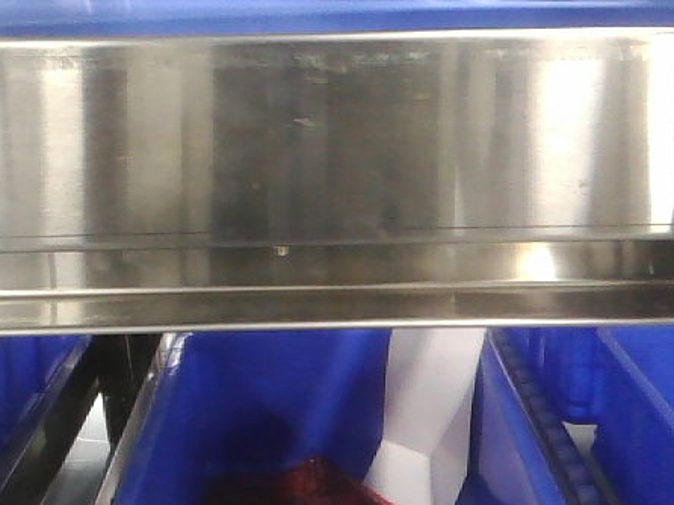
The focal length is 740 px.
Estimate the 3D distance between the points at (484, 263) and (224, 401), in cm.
66.2
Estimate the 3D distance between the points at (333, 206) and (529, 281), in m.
0.090
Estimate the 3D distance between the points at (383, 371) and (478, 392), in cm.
11.4
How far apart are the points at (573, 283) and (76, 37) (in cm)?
21.2
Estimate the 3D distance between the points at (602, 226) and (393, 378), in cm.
63.9
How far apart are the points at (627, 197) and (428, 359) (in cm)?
61.2
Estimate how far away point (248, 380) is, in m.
0.868
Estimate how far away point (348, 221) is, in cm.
24.5
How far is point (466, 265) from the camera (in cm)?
28.0
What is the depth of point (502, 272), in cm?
28.1
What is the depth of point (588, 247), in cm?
28.0
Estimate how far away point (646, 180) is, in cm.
24.0
